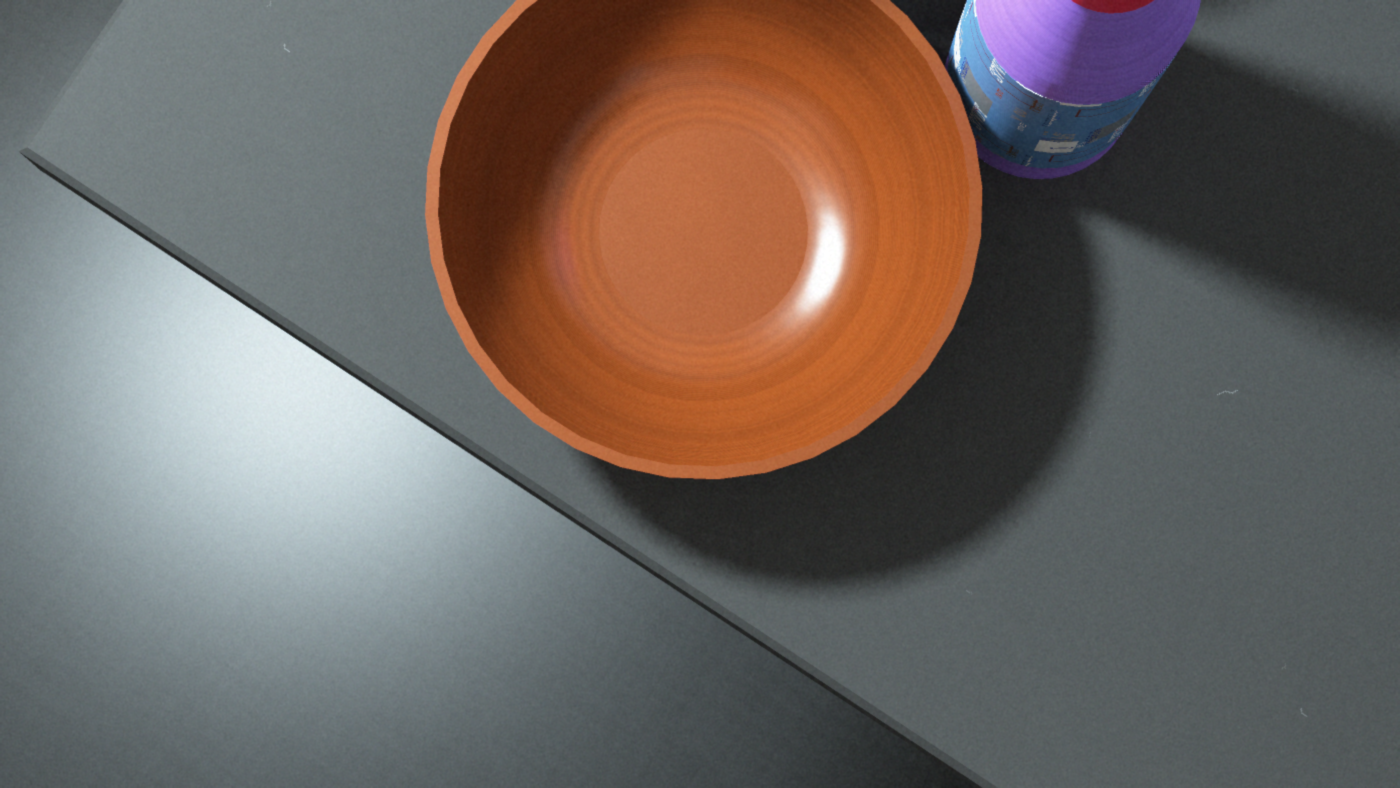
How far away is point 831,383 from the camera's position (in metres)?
0.76

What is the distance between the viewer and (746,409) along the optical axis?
0.76 meters

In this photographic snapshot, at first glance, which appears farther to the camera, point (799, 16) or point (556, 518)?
point (556, 518)

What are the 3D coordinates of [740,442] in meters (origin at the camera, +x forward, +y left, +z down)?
(0.748, -0.010, 0.012)

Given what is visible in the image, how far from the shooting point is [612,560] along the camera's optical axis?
4.982ft

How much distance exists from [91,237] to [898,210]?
0.84 metres

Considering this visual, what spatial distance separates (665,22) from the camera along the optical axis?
0.77 meters

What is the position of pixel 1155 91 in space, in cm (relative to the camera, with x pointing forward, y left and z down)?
(78.7, -11.4, -7.6)

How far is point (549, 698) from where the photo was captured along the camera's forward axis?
1511 mm

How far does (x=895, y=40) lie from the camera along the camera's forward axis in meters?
0.75

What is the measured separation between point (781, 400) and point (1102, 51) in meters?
0.14

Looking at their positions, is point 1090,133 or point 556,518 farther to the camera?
point 556,518

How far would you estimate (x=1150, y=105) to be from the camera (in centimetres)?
78.7

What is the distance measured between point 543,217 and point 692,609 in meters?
0.76

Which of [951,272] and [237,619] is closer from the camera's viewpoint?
[951,272]

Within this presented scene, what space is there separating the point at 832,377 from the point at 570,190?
3.22 inches

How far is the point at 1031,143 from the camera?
2.438 feet

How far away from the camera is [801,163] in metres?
0.78

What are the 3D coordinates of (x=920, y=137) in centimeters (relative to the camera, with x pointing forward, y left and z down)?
(75.7, -5.3, -6.2)

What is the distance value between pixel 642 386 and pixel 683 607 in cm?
75.6

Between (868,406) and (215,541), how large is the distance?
0.84m
